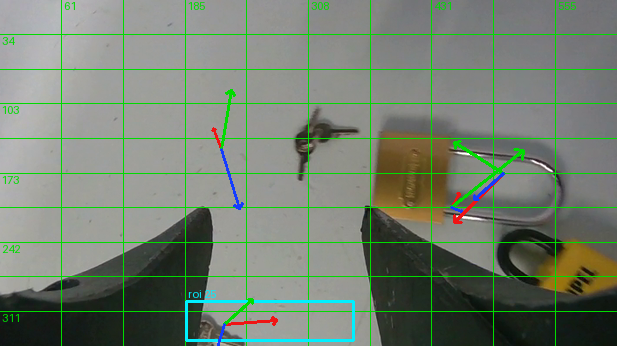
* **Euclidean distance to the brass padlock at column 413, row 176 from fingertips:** 119 millimeters
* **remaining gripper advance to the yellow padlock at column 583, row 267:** 7 millimeters
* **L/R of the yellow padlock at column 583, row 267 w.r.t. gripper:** right
